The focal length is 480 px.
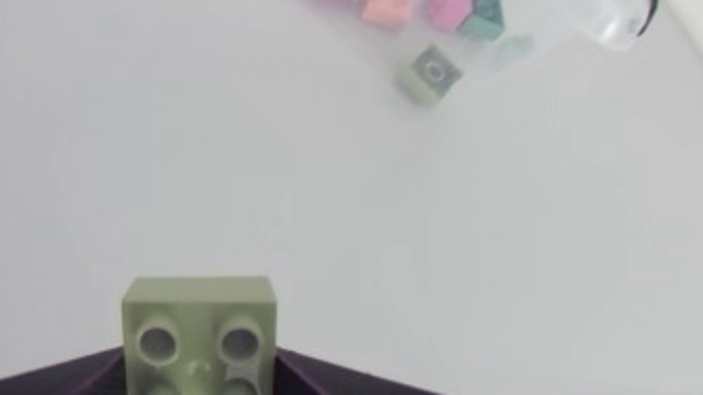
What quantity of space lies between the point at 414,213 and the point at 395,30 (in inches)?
4.45

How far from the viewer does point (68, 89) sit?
252 mm

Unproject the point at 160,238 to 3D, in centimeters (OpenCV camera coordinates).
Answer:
(-10.6, 2.3, 25.0)

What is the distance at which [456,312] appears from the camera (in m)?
0.30

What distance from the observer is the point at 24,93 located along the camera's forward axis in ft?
0.79

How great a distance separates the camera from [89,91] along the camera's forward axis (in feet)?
0.84

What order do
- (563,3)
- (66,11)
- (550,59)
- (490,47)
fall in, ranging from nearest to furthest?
(563,3)
(490,47)
(66,11)
(550,59)

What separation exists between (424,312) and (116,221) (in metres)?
0.19

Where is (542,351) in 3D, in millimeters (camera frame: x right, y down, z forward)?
(145, 104, 316)

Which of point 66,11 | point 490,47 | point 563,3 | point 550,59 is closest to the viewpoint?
point 563,3

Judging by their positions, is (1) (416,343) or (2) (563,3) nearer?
(2) (563,3)

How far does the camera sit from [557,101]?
0.37 metres

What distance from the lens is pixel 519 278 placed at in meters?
0.32

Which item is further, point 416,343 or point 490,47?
point 416,343

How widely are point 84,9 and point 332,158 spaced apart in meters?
0.19

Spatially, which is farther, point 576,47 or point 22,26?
point 576,47

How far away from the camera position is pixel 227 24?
0.29m

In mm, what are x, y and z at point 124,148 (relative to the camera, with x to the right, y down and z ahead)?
(-130, -31, 255)

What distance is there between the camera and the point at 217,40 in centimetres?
28.9

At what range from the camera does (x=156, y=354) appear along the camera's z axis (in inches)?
3.33

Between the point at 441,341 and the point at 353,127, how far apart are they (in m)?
0.14

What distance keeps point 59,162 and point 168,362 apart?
0.21 meters

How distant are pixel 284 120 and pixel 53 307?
0.581ft
